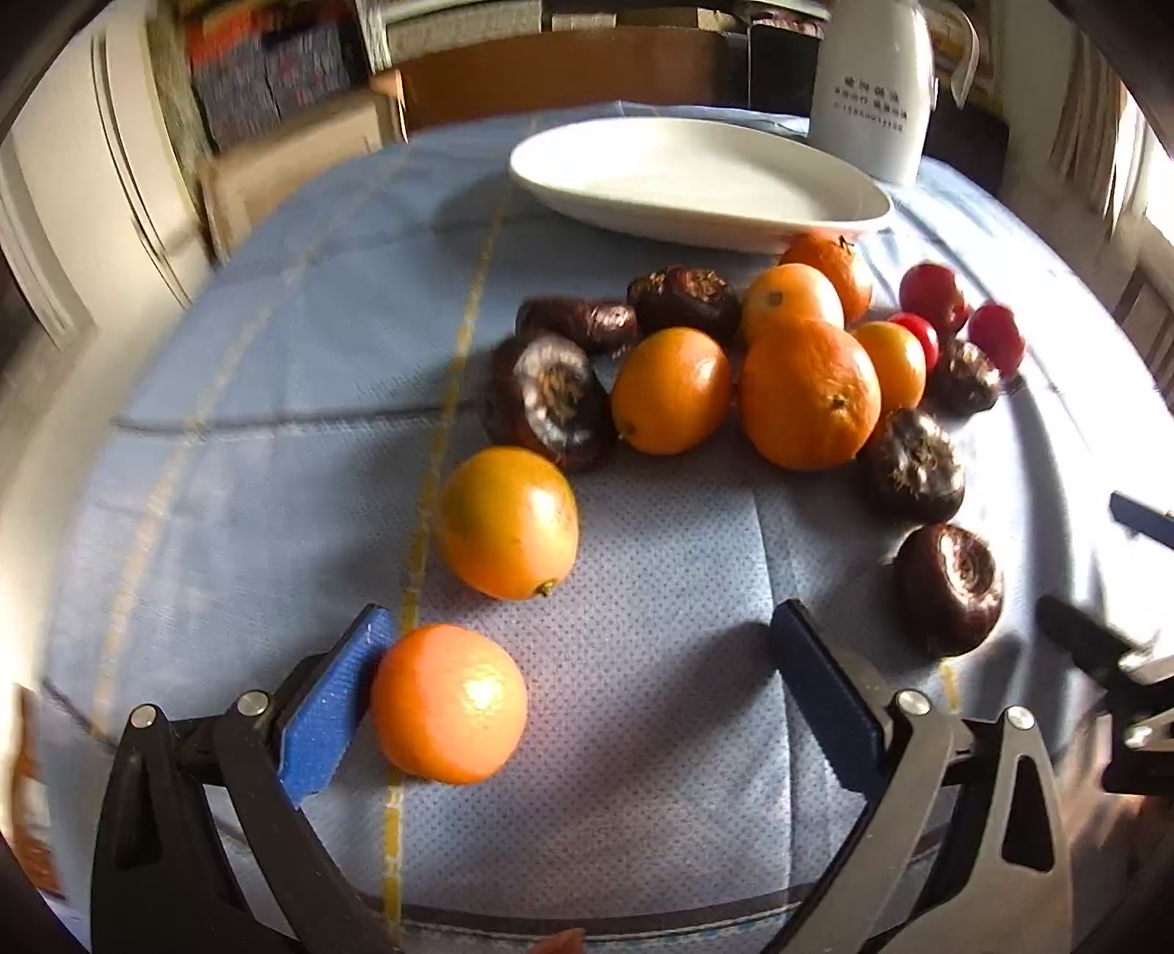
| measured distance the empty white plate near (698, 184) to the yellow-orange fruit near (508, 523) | 29 centimeters. |
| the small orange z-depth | 8 centimeters. |
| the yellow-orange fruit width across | 3 centimeters. |
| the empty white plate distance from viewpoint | 26 centimeters. |
